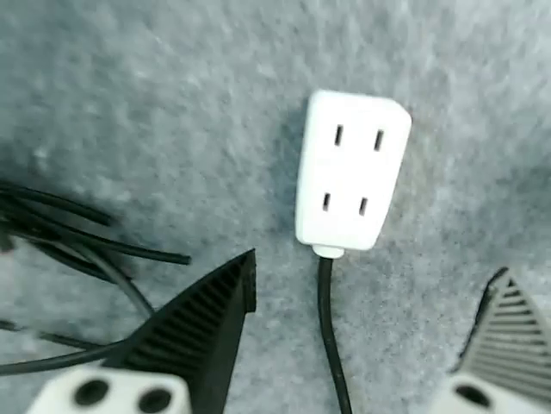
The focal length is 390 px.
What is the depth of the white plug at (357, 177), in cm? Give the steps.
Physical span: about 3.0 cm
Endpoints: (299, 168), (394, 184)
Span in the image = sqrt((394 - 299)^2 + (184 - 168)^2) = 96 px
Depth = focal length * physical span / span in the image = 390 * 3.0 / 96 = 12.2 cm
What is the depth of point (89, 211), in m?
0.148
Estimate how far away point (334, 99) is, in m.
0.112
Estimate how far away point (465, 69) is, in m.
0.124
